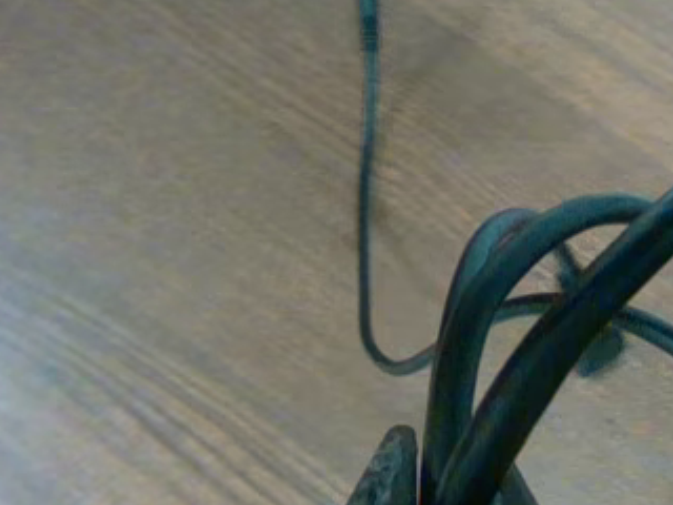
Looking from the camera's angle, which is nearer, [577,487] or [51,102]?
[577,487]

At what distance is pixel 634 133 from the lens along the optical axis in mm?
366

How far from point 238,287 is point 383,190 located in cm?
9.1

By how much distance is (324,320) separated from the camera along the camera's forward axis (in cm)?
36.0

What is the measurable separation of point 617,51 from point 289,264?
8.84 inches

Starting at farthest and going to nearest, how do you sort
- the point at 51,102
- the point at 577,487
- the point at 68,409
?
the point at 51,102, the point at 68,409, the point at 577,487

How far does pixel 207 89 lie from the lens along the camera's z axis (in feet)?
1.27

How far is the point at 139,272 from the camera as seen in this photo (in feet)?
1.22

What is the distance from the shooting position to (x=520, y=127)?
37.1cm

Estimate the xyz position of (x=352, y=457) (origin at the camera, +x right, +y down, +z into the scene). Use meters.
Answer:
(0.009, 0.101, 0.347)

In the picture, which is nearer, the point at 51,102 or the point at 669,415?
the point at 669,415

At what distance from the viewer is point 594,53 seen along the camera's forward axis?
0.38 meters

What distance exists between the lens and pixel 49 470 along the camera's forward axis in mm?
356

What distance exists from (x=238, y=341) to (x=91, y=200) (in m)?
0.11

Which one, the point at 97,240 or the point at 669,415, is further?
the point at 97,240

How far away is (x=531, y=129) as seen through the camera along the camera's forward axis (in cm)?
37.0

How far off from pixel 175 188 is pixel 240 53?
83 millimetres

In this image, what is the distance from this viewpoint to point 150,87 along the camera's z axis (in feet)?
1.27

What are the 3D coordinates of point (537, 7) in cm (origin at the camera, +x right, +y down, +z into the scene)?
(11.8, -14.5, 38.3)

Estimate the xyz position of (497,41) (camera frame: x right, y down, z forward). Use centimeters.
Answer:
(9.3, -12.3, 38.1)

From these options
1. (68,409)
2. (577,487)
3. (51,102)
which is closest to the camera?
(577,487)

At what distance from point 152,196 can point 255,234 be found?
57 millimetres

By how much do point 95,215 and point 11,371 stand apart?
0.08m
